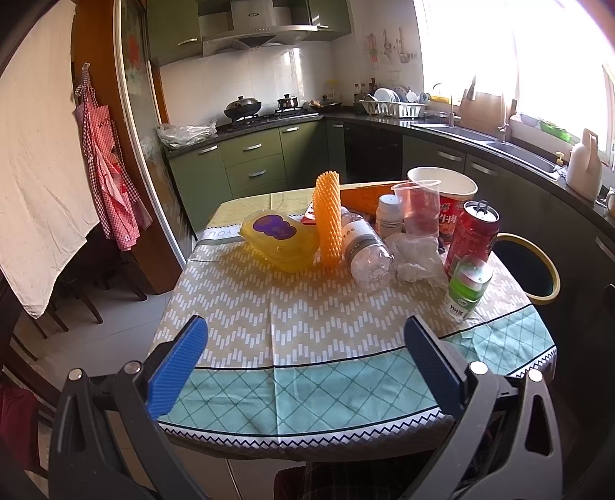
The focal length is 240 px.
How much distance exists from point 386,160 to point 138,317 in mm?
1824

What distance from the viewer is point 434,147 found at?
870 millimetres

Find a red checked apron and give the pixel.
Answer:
(108, 169)

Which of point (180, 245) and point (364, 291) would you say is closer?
point (364, 291)

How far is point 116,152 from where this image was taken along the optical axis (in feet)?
2.639

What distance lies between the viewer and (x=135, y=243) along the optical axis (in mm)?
1113

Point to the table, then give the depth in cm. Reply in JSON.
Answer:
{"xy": [292, 319], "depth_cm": 29.2}

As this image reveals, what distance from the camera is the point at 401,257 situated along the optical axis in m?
0.326

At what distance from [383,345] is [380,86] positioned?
2034 mm

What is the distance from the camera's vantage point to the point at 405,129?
986mm

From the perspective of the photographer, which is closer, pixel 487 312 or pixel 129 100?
pixel 487 312

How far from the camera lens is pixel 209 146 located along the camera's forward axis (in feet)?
4.819

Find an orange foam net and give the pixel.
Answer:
(327,219)

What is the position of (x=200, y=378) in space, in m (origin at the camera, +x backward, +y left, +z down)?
(-0.233, 0.125, 0.150)

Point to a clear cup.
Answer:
(419, 208)

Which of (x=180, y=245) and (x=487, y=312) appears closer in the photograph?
(x=487, y=312)

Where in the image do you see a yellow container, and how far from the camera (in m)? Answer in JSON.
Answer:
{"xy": [279, 240], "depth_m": 0.353}

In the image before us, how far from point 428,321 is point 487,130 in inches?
51.39

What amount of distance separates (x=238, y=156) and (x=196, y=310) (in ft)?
5.037

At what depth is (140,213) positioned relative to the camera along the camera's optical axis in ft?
3.356

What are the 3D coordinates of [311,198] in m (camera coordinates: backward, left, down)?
(-0.573, -0.016, -0.134)

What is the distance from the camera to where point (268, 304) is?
0.320 meters
